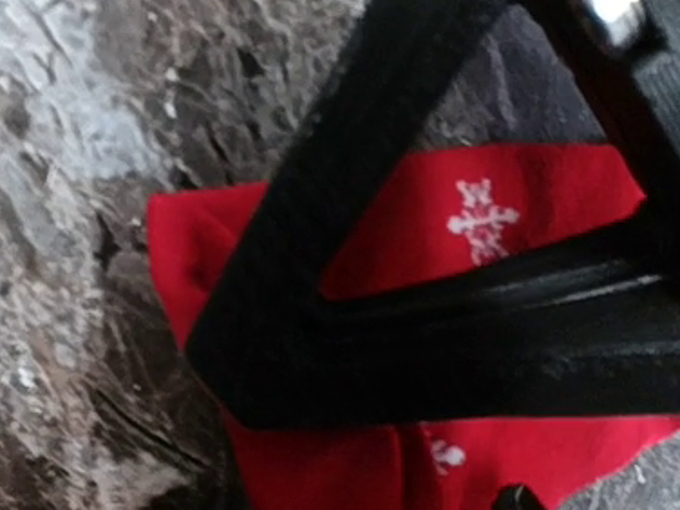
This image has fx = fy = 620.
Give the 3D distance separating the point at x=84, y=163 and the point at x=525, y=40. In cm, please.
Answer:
about 8.6 cm
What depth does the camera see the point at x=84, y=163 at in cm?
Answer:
about 8.1 cm
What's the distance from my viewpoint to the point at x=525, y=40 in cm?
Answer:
about 11.5 cm
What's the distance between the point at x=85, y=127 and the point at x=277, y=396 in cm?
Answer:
about 4.5 cm
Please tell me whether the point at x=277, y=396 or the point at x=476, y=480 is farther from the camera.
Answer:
the point at x=476, y=480
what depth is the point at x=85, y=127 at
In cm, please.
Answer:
about 8.0 cm
